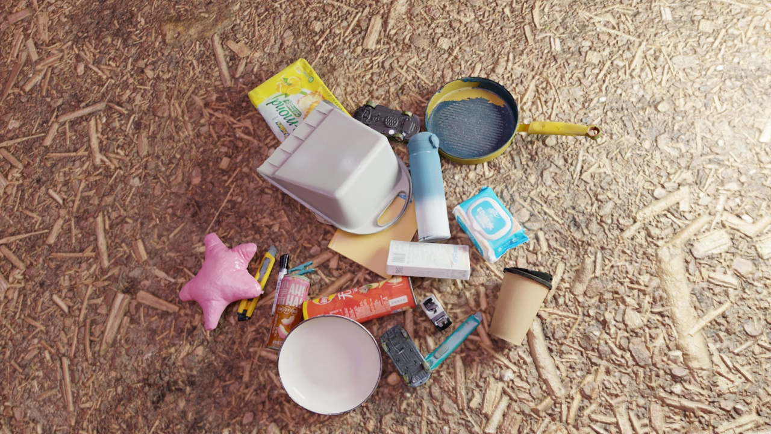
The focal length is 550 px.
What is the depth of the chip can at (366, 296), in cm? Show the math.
Edges: (303, 318), (412, 288)
True size parallel to the image plane ≈ 21.8 cm
Size in the image = √((412 − 303)² + (318 − 288)²) = 113 px
Distance from the camera = focal length × true size / size in the image = 550 × 21.8 / 113 = 106.1 cm
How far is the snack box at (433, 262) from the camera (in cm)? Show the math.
Edges: (387, 257), (470, 263)
True size parallel to the image plane ≈ 16.0 cm
Size in the image = √((470 − 387)² + (263 − 257)²) = 83 px
Distance from the camera = focal length × true size / size in the image = 550 × 16.0 / 83 = 106.0 cm
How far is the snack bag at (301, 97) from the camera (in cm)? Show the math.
Edges: (267, 124), (325, 85)
True size parallel to the image plane ≈ 15.7 cm
Size in the image = √((325 − 267)² + (124 − 85)²) = 70 px
Distance from the camera = focal length × true size / size in the image = 550 × 15.7 / 70 = 123.4 cm
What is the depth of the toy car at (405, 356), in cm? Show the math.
Edges: (387, 329), (424, 383)
True size parallel to the image plane ≈ 12.2 cm
Size in the image = √((424 − 387)² + (383 − 329)²) = 65 px
Distance from the camera = focal length × true size / size in the image = 550 × 12.2 / 65 = 103.2 cm
